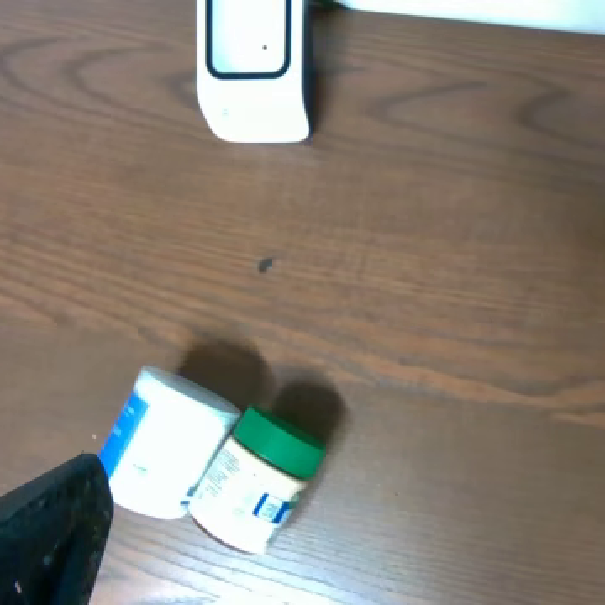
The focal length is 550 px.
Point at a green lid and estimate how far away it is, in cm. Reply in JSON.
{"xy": [266, 436], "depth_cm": 37.9}
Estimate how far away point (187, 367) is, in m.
0.456
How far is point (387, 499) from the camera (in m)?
0.417
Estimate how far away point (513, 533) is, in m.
0.403
